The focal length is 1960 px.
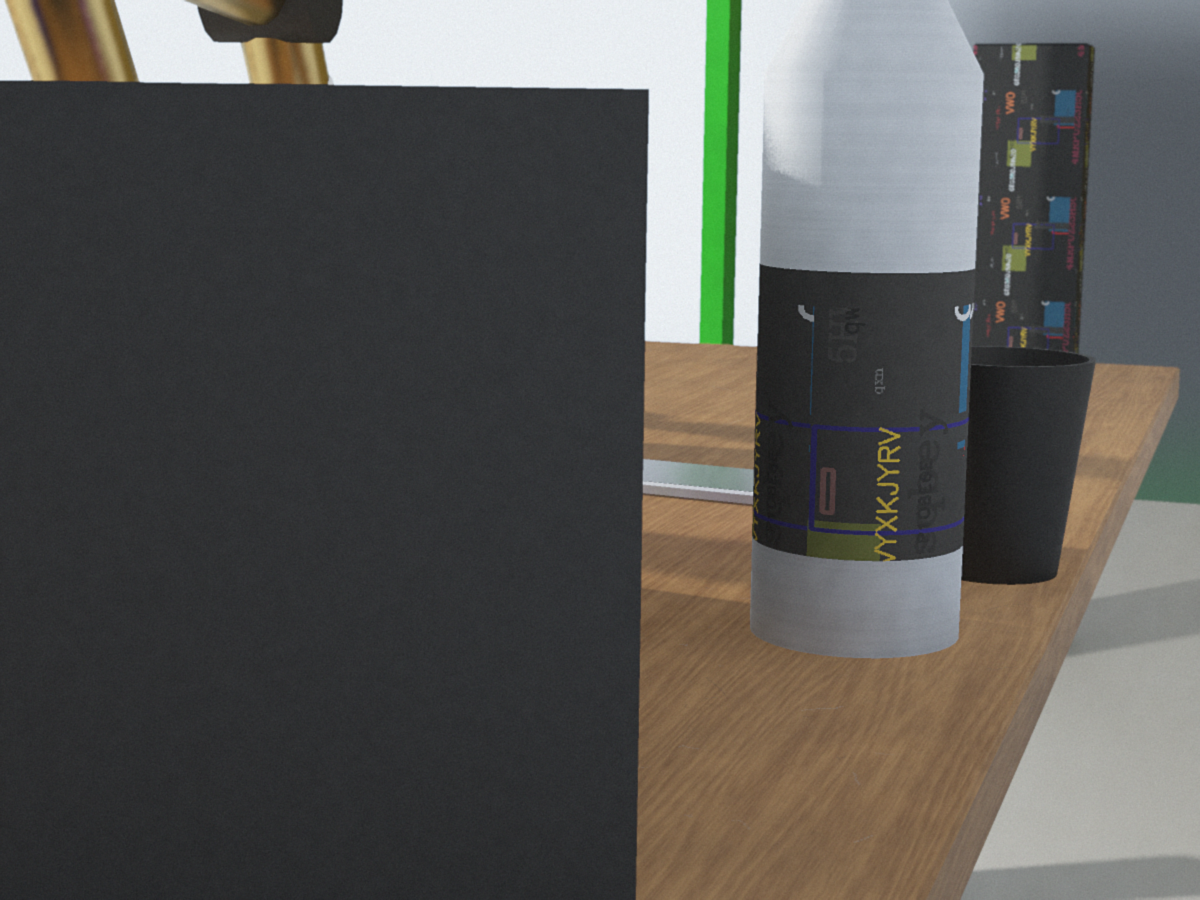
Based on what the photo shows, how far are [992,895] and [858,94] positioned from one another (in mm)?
1913

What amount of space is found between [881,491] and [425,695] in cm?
30.0

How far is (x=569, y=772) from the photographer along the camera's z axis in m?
0.531

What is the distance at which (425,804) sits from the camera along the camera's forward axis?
532 millimetres

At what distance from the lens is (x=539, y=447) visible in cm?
51.6

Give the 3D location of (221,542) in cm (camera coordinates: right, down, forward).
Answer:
(-10.0, 2.5, 51.9)

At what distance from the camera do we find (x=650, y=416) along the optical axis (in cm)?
143.3

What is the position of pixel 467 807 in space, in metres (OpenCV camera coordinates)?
(-0.036, 0.097, 0.532)

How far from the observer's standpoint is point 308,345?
20.10 inches

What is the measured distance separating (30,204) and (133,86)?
0.133 ft

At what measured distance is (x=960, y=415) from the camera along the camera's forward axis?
792mm

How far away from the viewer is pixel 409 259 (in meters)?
0.507

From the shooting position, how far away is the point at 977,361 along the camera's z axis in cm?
96.9

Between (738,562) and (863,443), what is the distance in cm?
19.6

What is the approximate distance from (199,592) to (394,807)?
0.258 ft

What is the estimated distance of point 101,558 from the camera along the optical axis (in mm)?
519

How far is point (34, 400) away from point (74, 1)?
1.885ft

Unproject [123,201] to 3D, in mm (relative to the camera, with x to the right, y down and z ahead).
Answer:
(-123, -64, 503)
